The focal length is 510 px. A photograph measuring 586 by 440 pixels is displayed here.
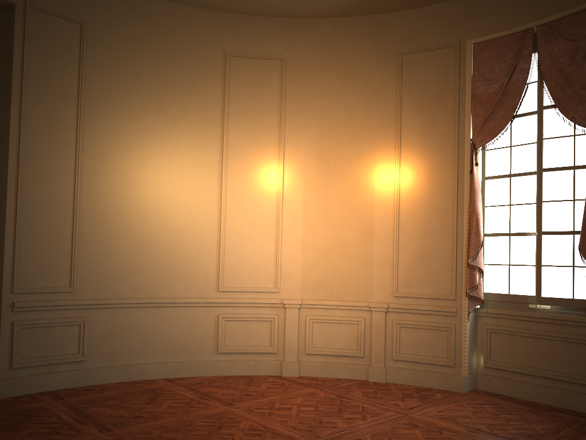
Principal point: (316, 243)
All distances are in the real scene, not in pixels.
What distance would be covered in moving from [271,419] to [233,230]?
2.40m

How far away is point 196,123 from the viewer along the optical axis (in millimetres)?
5865

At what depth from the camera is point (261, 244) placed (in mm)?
5988

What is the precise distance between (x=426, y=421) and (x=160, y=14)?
5.10m

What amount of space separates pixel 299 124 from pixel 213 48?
1.33 m

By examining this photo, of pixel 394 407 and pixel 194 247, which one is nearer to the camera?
pixel 394 407

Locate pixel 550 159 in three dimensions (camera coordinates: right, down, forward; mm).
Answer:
(2297, -821, 4973)

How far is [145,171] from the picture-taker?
18.4ft

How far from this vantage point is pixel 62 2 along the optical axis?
5.15 metres

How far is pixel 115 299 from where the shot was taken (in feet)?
17.8

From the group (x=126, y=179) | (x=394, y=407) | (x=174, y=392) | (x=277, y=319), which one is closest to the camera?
(x=394, y=407)

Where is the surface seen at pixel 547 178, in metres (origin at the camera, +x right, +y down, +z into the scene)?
(2.27, -0.64, 4.99)

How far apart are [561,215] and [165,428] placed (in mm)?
4050

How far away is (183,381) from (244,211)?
6.63 feet

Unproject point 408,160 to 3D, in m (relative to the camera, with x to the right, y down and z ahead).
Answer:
(1.04, -0.94, 5.76)

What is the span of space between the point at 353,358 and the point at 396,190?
199cm

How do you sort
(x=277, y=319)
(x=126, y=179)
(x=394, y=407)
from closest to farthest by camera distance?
(x=394, y=407) < (x=126, y=179) < (x=277, y=319)

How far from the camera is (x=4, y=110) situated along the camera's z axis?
4852 mm

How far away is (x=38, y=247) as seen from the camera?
196 inches

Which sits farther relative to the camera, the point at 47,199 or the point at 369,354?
the point at 369,354

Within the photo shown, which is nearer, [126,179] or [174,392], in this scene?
[174,392]

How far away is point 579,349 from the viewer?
4796 mm

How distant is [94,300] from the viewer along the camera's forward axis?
208 inches
